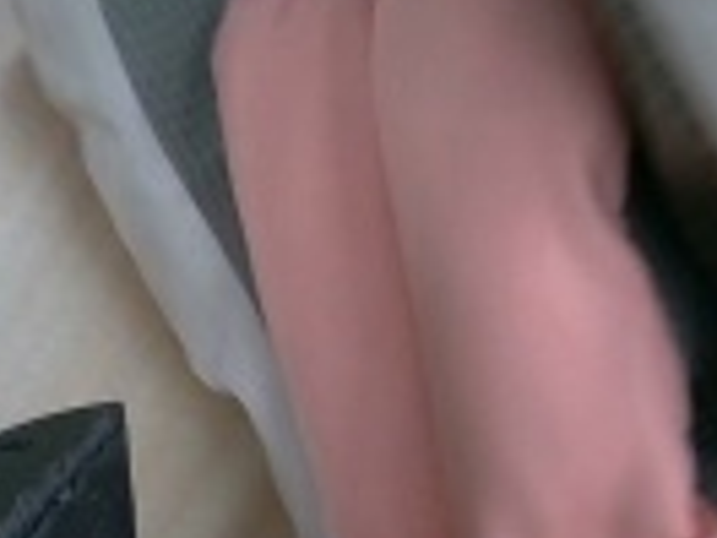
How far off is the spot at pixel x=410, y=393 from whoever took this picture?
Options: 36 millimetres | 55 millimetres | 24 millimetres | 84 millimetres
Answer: 84 millimetres
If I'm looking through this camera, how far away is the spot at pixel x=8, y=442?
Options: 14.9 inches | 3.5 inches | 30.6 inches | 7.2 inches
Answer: 3.5 inches
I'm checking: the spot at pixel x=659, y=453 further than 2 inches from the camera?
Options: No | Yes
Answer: Yes
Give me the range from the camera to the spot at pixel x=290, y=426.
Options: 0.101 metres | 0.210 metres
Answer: 0.101 metres
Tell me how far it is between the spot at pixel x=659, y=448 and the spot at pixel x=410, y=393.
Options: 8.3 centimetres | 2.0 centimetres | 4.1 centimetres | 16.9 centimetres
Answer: 2.0 centimetres
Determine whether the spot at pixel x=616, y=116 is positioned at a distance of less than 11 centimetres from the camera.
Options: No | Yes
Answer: Yes
